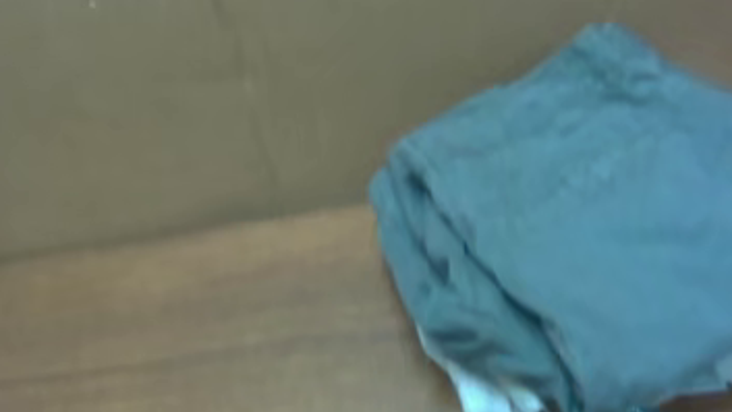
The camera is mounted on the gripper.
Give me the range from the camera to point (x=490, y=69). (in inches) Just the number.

23.7

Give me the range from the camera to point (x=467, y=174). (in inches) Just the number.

19.5

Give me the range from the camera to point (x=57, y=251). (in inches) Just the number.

26.8

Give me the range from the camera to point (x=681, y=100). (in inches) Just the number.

20.6

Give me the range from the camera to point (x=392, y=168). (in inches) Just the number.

22.2

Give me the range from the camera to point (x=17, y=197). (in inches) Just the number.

25.1

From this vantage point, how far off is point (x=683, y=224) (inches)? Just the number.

17.3

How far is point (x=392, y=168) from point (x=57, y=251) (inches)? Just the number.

14.8

